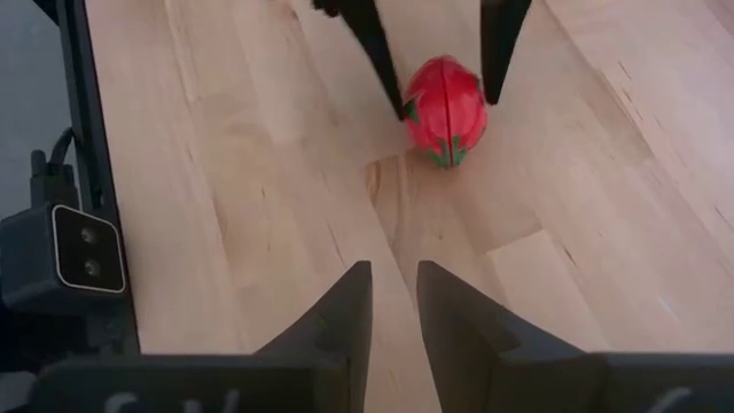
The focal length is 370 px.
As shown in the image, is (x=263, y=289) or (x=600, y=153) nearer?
(x=263, y=289)

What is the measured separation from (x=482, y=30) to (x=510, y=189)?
96 millimetres

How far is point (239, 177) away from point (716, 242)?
296mm

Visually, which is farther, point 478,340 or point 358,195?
point 358,195

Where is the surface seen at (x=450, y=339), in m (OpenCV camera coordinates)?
(0.019, 0.028, 0.080)

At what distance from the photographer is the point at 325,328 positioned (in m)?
0.07

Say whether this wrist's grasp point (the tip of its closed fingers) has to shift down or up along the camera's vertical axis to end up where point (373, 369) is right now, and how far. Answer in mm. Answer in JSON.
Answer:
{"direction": "down", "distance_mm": 68}

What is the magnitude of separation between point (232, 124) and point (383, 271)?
142 mm

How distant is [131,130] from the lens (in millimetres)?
252

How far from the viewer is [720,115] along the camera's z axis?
251mm

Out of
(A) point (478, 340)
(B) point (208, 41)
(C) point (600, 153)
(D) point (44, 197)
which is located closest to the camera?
(A) point (478, 340)

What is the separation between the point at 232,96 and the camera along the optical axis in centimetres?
25.9

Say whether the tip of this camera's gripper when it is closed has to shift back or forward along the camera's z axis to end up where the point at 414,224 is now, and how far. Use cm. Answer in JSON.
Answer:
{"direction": "forward", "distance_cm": 11.8}

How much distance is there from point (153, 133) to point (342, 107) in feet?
0.43

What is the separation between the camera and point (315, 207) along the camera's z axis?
23.1 centimetres

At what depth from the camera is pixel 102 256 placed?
0.636 ft

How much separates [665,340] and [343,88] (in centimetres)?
24.7

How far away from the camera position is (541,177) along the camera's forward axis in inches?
9.31

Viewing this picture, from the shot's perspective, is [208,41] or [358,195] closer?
[358,195]

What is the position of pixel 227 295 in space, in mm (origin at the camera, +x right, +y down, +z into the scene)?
(-78, 50, 214)

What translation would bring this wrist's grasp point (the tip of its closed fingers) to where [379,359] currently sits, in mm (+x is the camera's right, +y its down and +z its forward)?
(-2, 63, 93)

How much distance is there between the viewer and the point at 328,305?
0.08 m

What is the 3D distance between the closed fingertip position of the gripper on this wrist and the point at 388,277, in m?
0.11

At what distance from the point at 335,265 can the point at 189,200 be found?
10.2cm

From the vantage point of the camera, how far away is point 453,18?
281mm

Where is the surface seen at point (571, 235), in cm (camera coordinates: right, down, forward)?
(12.6, 1.6, 22.4)

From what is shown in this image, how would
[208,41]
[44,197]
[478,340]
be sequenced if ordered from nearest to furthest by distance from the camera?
[478,340], [44,197], [208,41]
